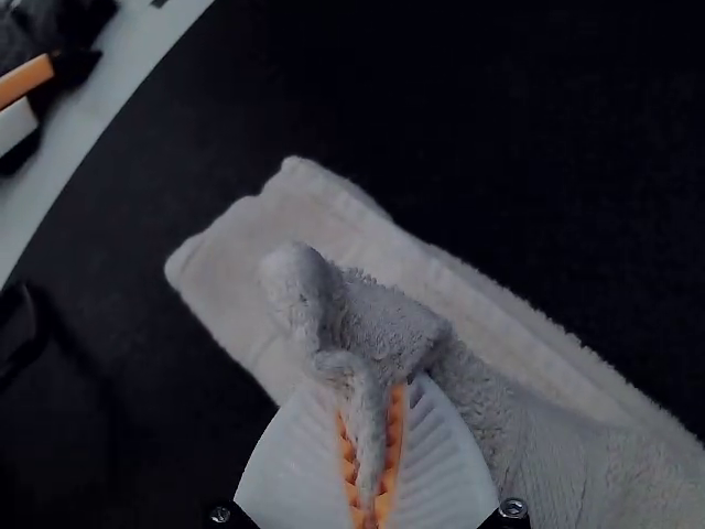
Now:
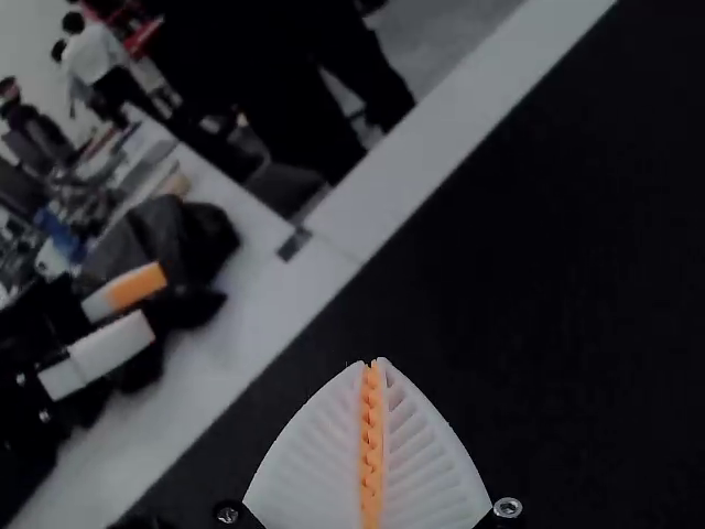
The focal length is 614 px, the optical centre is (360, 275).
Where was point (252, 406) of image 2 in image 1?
[119, 141]
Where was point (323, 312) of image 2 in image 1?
[191, 33]
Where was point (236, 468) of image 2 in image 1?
[102, 210]
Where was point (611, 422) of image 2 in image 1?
[520, 74]
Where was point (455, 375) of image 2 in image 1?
[329, 52]
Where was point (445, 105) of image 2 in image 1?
out of view
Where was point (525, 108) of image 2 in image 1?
out of view
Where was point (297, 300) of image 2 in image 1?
[168, 34]
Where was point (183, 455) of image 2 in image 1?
[54, 216]
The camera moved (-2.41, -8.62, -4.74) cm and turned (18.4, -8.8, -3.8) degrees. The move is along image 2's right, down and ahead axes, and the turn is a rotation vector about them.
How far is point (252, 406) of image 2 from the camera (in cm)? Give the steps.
Same point in image 1: (119, 141)
Lens distortion: too large to triangulate
Depth by eye ≈ 54.1 cm
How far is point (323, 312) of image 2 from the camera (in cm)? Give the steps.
Same point in image 1: (191, 33)
Lens distortion: too large to triangulate
Depth by eye ≈ 56.5 cm
